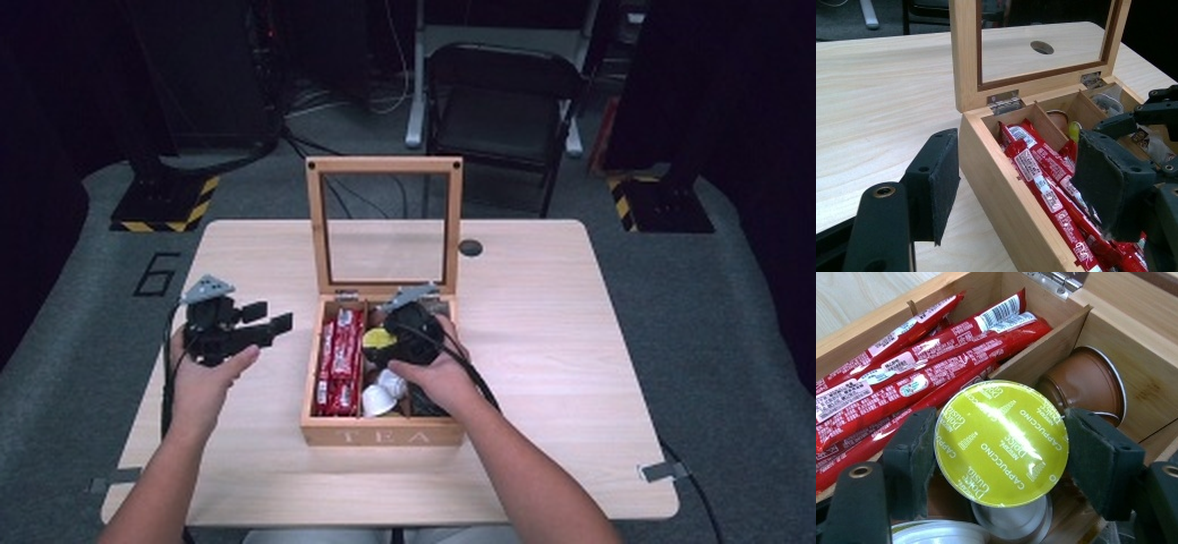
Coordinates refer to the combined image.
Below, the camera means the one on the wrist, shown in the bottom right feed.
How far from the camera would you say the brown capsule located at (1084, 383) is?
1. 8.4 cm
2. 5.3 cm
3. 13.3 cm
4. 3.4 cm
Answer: 3
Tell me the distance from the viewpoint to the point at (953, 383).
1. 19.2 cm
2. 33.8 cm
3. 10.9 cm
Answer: 3
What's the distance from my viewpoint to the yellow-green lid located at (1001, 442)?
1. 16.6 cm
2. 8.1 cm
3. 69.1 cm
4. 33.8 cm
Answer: 2
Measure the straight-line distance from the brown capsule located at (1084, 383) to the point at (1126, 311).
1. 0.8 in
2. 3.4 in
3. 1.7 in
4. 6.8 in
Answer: 3
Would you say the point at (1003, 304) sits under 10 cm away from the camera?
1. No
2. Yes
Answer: 1
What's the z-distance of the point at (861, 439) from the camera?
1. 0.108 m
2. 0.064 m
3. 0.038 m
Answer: 1
